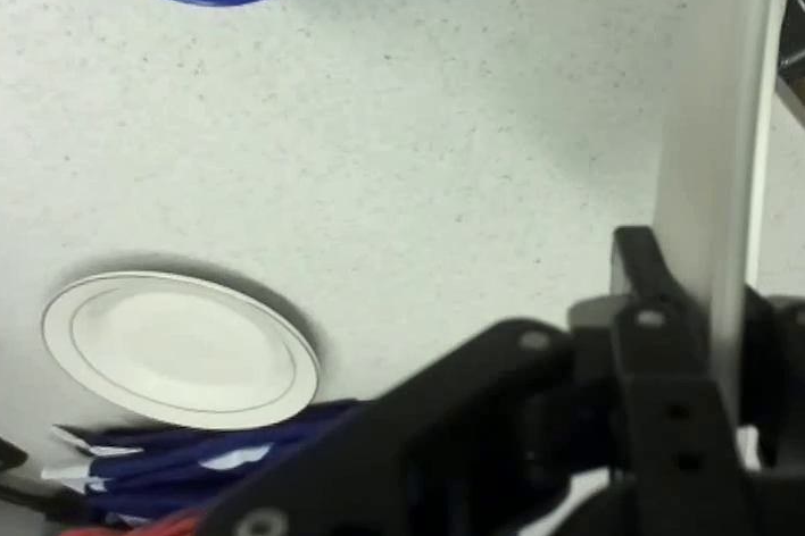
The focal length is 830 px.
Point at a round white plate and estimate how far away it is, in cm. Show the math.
Position in the image: (182, 350)
Edges: (43, 316), (316, 384)
Apparent size = sqrt((316 - 43)^2 + (384 - 316)^2) = 281 px
Actual size: about 15.7 cm
Distance from the camera = focal length * actual size / apparent size = 830 * 15.7 / 281 = 46.4 cm
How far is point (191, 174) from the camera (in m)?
0.402
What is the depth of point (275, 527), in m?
0.086
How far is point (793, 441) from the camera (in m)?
0.104
